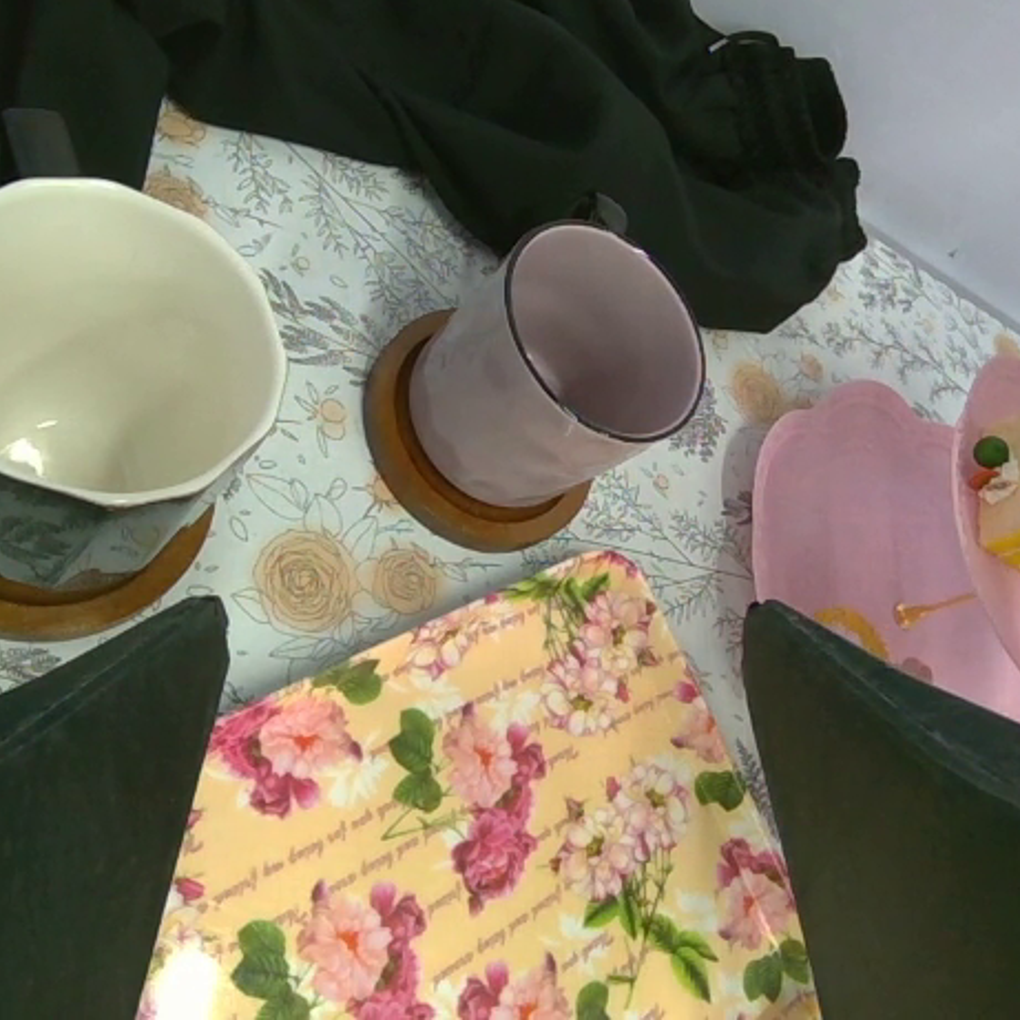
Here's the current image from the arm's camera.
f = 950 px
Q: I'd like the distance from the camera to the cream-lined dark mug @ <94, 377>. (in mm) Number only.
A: 295
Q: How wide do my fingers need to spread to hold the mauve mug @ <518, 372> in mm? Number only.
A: 79
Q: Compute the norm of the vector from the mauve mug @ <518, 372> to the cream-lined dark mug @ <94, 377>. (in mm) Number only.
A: 135
